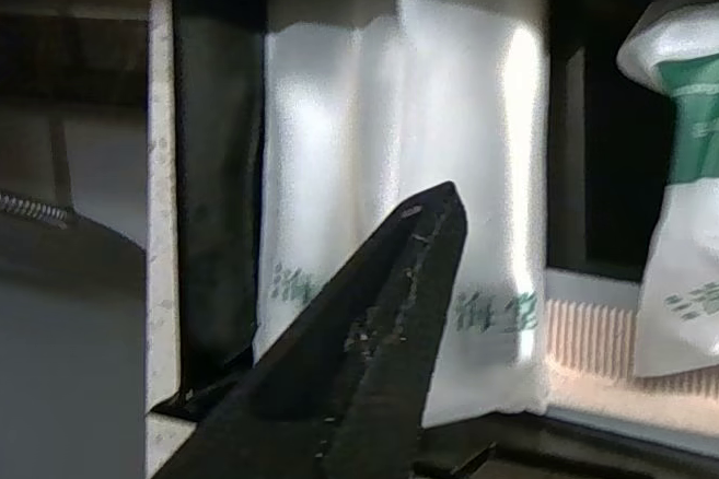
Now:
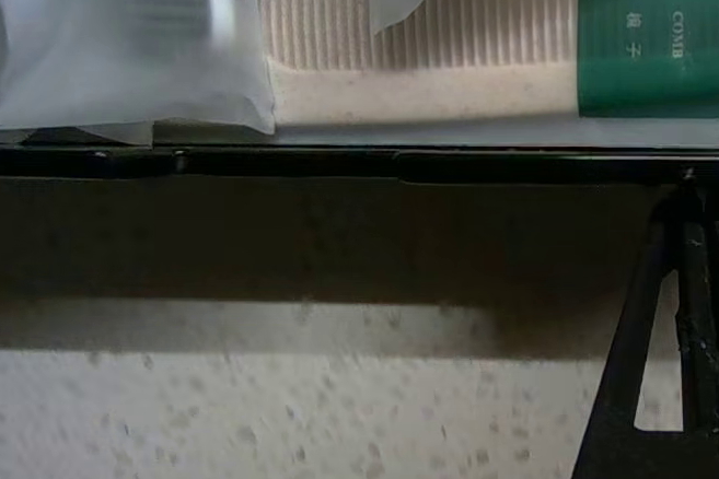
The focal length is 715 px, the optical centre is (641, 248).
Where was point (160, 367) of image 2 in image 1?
out of view
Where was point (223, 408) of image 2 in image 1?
out of view
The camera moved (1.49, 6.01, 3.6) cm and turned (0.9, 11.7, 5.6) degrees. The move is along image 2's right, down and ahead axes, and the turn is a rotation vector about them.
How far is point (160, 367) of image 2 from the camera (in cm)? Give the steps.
Match in image 1: out of view, so can't triangulate
Depth by eye ≈ 16.4 cm
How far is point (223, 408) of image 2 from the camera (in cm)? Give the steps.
Match in image 1: out of view, so can't triangulate
Depth by eye ≈ 16.5 cm
